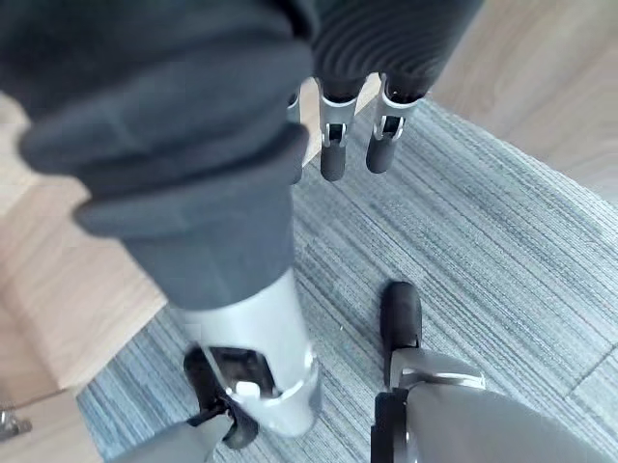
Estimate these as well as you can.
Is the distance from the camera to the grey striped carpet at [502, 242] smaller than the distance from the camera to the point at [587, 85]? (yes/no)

No

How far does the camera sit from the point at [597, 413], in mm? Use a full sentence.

Seen from the camera, the point at [597, 413] lies at a depth of 437 mm.

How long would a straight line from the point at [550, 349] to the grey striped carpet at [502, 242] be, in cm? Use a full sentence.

Taking depth into account, the point at [550, 349] and the grey striped carpet at [502, 242] are 18.4 cm apart.

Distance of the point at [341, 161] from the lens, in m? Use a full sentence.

The depth of the point at [341, 161] is 0.176 m.

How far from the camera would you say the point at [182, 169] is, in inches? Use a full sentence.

From the lens, the point at [182, 169] is about 3.0 in away.

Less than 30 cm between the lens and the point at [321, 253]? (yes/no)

No

